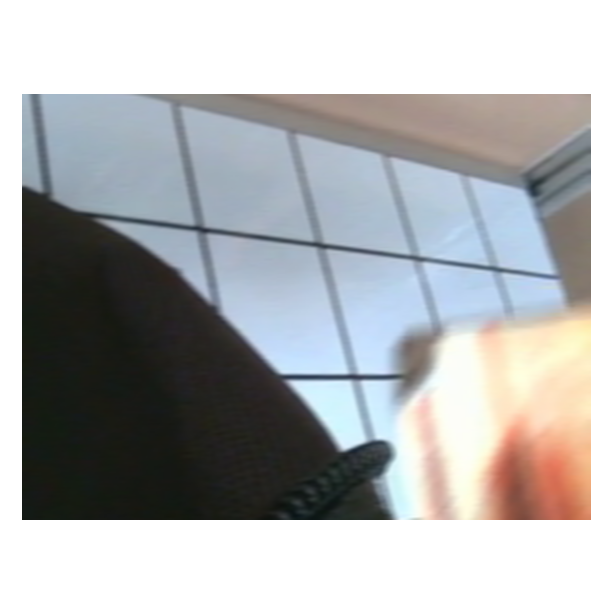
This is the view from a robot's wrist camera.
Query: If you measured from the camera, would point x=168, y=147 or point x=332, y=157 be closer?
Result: point x=168, y=147
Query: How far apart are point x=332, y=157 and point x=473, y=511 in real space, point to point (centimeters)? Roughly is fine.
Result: 45
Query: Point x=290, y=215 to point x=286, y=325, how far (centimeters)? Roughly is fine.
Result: 9
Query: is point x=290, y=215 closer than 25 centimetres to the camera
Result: no
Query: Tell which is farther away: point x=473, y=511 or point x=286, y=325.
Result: point x=286, y=325
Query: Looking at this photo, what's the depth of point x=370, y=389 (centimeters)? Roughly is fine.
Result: 52
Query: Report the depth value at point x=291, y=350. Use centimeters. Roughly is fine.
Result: 49
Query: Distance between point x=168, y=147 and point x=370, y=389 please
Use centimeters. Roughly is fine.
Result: 21
